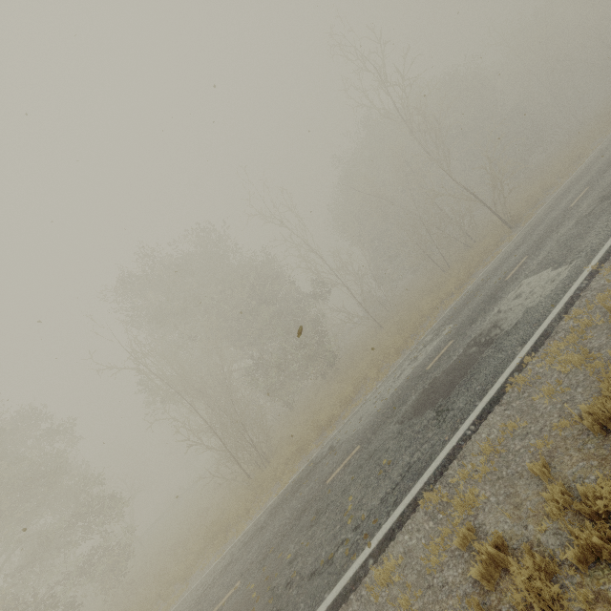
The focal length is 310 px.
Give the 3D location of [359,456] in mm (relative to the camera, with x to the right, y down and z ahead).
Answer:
(1624, 4555, 9195)

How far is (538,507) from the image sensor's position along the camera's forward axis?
14.0 ft

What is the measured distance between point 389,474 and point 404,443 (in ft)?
3.04

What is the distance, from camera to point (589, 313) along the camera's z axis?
22.5ft

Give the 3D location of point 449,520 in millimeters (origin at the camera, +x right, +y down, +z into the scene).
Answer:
(2456, 3680, 5223)

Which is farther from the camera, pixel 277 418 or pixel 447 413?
pixel 277 418

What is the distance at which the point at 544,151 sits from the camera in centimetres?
3334

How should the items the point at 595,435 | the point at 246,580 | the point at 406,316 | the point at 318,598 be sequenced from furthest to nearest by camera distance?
the point at 406,316 > the point at 246,580 > the point at 318,598 > the point at 595,435

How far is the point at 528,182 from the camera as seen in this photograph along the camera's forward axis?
2750 cm

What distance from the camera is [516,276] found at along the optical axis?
1134 centimetres

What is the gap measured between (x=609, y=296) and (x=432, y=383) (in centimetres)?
467

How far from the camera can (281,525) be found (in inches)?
374

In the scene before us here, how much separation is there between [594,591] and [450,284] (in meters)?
16.7

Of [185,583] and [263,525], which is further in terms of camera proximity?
[185,583]

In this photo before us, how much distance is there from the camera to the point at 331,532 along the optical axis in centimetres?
719

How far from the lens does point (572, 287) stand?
7.97 meters

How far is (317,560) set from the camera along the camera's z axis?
6.74m

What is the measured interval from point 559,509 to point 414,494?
2695 millimetres

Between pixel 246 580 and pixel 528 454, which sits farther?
pixel 246 580

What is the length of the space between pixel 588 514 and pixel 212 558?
46.8 ft

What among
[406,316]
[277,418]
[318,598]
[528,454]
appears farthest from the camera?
[277,418]

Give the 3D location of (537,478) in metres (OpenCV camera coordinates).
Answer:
(3.52, 2.63, 4.63)
